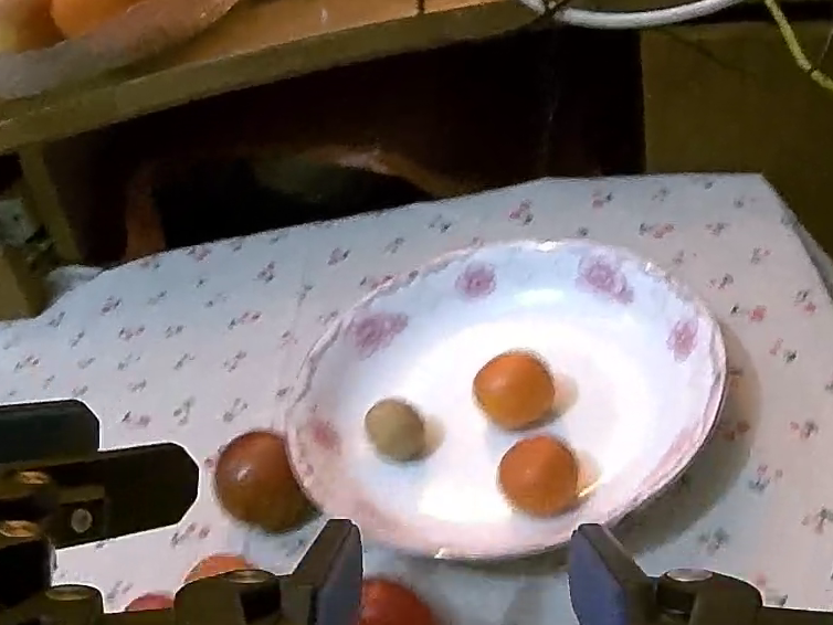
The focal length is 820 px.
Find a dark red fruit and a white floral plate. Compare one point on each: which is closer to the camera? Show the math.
Dark red fruit: pixel (262, 479), depth ≈ 31.7 cm
White floral plate: pixel (577, 295), depth ≈ 38.3 cm
Depths: 31.7 < 38.3
Answer: dark red fruit
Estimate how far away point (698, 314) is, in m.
0.33
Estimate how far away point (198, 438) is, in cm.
38.6
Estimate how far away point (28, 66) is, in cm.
40.9
